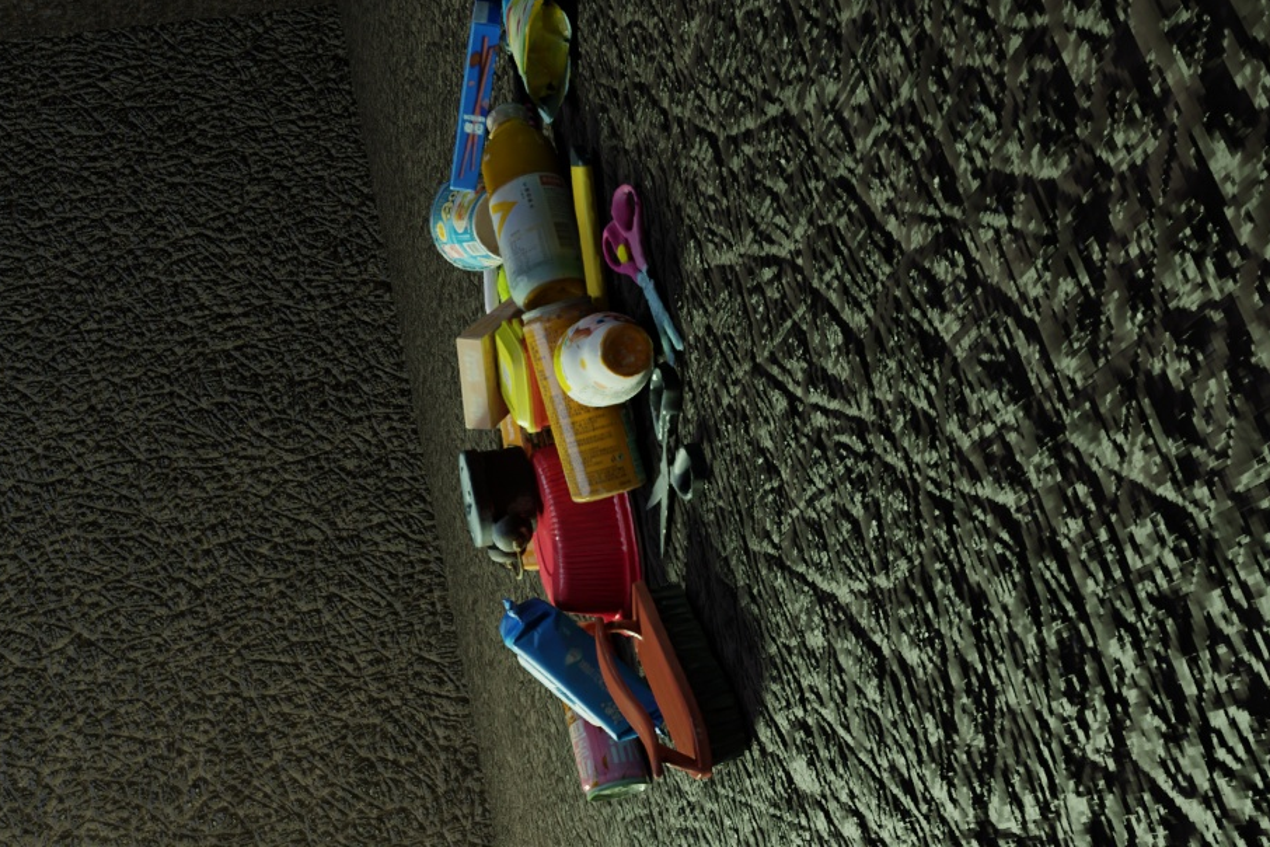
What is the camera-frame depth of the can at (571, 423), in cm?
95.0
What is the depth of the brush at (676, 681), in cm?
84.6
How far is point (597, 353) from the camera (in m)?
0.838
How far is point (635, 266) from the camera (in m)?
0.829
